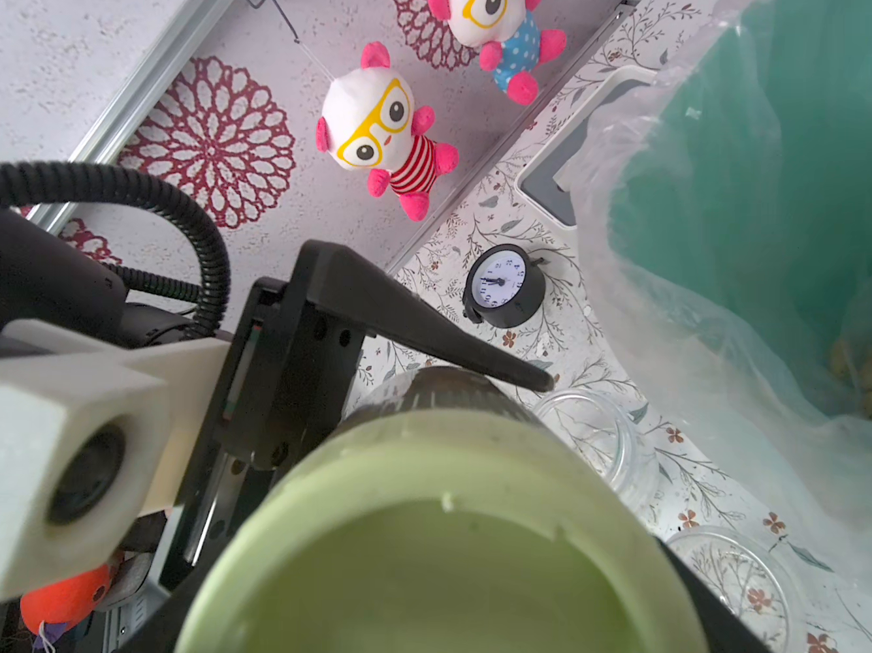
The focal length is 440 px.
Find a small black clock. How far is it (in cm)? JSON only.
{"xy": [506, 283], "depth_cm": 50.4}
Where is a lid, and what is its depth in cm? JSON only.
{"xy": [741, 574], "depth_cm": 31.3}
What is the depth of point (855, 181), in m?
0.255
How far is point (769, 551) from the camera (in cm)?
31.0
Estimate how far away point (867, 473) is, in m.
0.111
